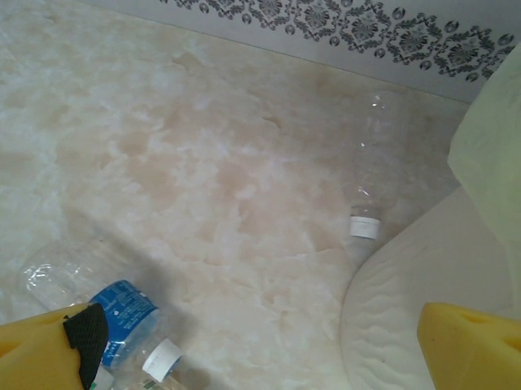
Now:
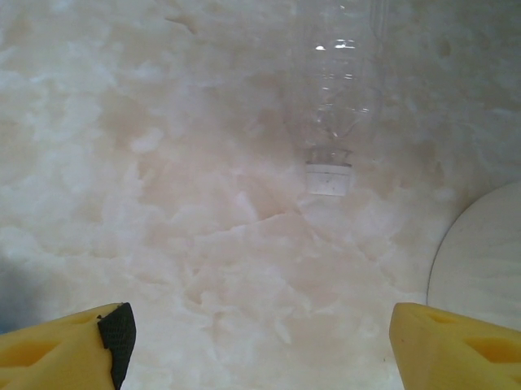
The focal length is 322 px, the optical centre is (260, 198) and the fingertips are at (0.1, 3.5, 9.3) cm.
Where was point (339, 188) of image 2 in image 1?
[372, 233]
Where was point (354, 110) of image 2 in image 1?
[383, 184]
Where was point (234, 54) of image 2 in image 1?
[305, 143]
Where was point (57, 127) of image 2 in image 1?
[190, 179]
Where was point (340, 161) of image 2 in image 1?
[373, 215]
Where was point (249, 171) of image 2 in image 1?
[311, 218]
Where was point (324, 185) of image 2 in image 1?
[363, 230]
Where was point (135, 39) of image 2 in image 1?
[243, 129]
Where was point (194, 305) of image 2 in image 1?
[268, 303]
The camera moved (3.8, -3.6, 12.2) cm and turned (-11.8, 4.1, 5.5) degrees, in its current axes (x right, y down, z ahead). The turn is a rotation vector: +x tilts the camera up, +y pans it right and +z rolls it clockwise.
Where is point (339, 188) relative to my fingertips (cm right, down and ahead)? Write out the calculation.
Same point in image 1: (372, 233)
Lens distortion: small
Without the rotation = (372, 233) rotated by (11.8, -4.1, -5.5) degrees = (347, 157)
Parallax in y = 157 - 188 = -31 px
Pixels from centre = 157 - 198 = -41 px
Depth = (focal length · move down - pixels from centre · move ahead) / parallax = (322 · (-3.6) - (-41) · 12.2) / (-31) = (-1159.2 - (-500.2)) / (-31) = -659 / (-31) = 21.3 cm
Right of the camera = (x - centre x) · depth / focal length = (339 - 260) · 21.3 / 322 = 5.2 cm
Down from the camera = (y - centre y) · depth / focal length = (188 - 198) · 21.3 / 322 = -0.7 cm
From the fingertips = (right, down, depth) - fingertips = (5.2, -0.7, 21.3) - (0.1, 3.5, 9.3) = (5.1, -4.2, 12.0) cm
If I closed now, would that point be between the fingertips? no
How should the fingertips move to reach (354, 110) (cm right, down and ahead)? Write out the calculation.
Same point in image 1: (383, 184)
Lens distortion: small
Without the rotation = (383, 184) rotated by (11.8, -4.1, -5.5) degrees = (356, 106)
Parallax in y = 106 - 110 = -4 px, too small to triangulate
Depth by eye ≈ 26.2 cm
Right of the camera = (x - centre x) · depth / focal length = (354 - 260) · 26.2 / 322 = 7.6 cm
Down from the camera = (y - centre y) · depth / focal length = (110 - 198) · 26.2 / 322 = -7.2 cm
From the fingertips = (right, down, depth) - fingertips = (7.6, -7.2, 26.2) - (0.1, 3.5, 9.3) = (7.5, -10.7, 16.9) cm
If I closed now, would that point be between the fingertips? no
